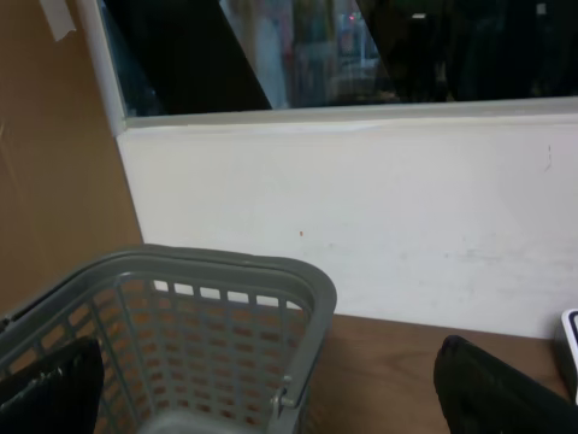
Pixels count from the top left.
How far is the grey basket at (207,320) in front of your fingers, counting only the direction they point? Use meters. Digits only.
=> 0.277
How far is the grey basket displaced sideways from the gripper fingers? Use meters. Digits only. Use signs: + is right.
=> -0.068
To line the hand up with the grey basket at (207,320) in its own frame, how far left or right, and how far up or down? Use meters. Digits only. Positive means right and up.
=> (-0.068, -0.228)
